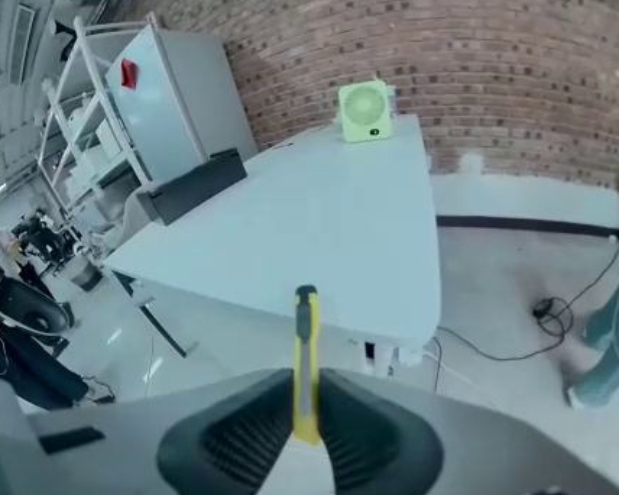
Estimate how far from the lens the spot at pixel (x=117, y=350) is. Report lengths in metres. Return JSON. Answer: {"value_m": 1.15}
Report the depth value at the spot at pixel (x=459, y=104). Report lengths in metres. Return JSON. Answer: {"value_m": 0.97}
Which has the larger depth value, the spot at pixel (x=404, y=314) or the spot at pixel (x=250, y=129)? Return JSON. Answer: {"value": "spot at pixel (x=250, y=129)"}
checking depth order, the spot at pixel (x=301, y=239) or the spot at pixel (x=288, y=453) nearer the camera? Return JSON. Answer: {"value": "spot at pixel (x=301, y=239)"}
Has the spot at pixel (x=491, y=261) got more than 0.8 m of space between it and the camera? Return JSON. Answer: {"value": true}
